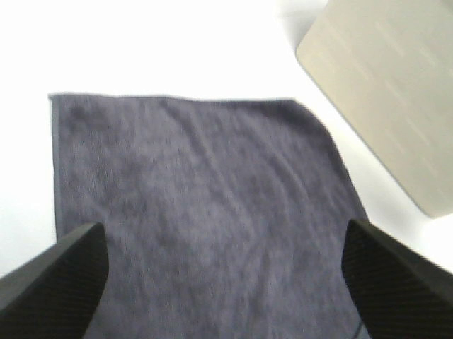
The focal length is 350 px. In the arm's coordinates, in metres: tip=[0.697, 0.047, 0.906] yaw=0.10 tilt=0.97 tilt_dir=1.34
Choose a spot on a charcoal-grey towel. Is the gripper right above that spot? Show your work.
Charcoal-grey towel: pixel (225, 201)
Where the gripper would land: (114, 307)
Error right in the image ~ 0.093 m
Error up in the image ~ 0.102 m
Image right, in the arm's axes = (cos(yaw), sin(yaw)) = (cos(0.10), sin(0.10)) = (0.995, 0.100)
Image up, in the arm's axes = (-sin(yaw), cos(yaw)) = (-0.100, 0.995)
Move = error right * image right + error up * image up = 0.093 * (0.995, 0.100) + 0.102 * (-0.100, 0.995) = (0.082, 0.111) m
Goal = tip + move = (0.697, 0.047) + (0.082, 0.111) = (0.779, 0.158) m
Length of the move = sqrt(0.082**2 + 0.111**2) = 0.138 m
Lined up (within 0.02 m)? 0.138 >= 0.02, so no
